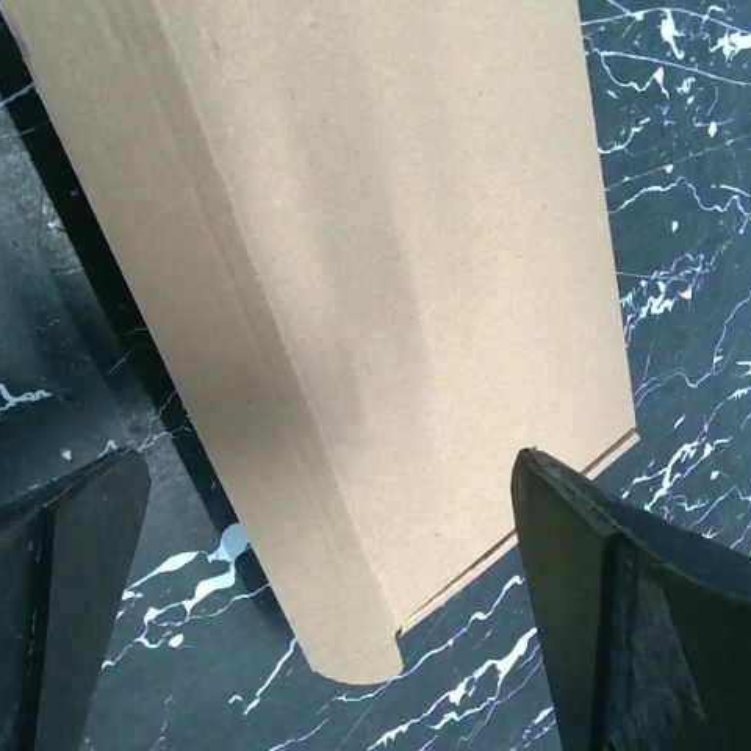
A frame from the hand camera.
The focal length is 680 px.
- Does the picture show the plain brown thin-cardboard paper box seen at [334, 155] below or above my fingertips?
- Above
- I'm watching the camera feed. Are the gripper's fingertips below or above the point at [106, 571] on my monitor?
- Above
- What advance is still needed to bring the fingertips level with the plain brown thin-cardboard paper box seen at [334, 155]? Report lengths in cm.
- Around 7.0 cm
